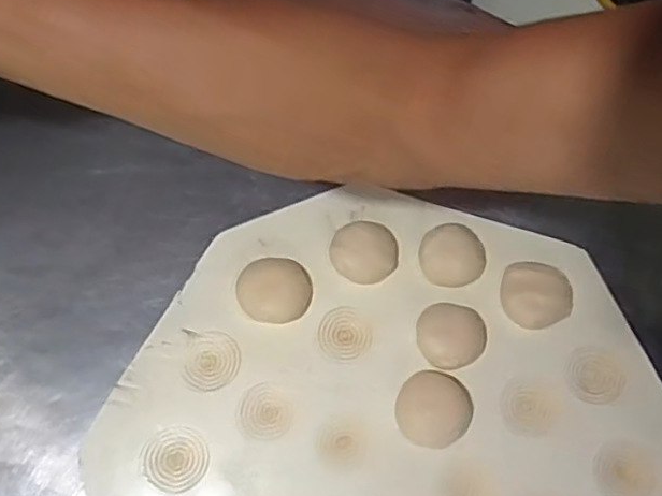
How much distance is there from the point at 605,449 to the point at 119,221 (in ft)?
1.323

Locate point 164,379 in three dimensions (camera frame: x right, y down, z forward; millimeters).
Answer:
(-117, 94, 460)

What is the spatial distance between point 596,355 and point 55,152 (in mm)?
454

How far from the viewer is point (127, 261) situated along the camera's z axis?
1.637 ft

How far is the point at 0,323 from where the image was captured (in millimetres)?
481

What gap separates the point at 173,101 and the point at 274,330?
0.678 ft

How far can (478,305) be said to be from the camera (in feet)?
1.567

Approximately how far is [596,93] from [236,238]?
1.049 feet

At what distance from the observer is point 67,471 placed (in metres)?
0.444

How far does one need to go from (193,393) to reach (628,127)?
0.343 meters

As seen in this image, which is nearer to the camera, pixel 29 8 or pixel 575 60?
pixel 575 60

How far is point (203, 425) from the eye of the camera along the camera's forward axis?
17.77 inches

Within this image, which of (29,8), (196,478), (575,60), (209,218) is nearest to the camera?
(575,60)

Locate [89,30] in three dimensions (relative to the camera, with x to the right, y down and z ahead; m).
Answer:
(-0.113, -0.102, 0.307)

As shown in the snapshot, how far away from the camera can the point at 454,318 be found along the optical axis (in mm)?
473

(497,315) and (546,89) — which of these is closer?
(546,89)

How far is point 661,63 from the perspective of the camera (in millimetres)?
210

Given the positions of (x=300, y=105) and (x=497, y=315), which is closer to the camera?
(x=300, y=105)

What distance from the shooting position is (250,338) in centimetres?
46.9

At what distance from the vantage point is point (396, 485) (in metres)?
0.441

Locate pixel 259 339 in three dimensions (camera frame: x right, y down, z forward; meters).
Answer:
(-0.051, 0.067, 0.469)

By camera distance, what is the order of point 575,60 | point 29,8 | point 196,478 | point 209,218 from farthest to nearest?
point 209,218
point 196,478
point 29,8
point 575,60

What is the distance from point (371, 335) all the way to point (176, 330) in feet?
0.467
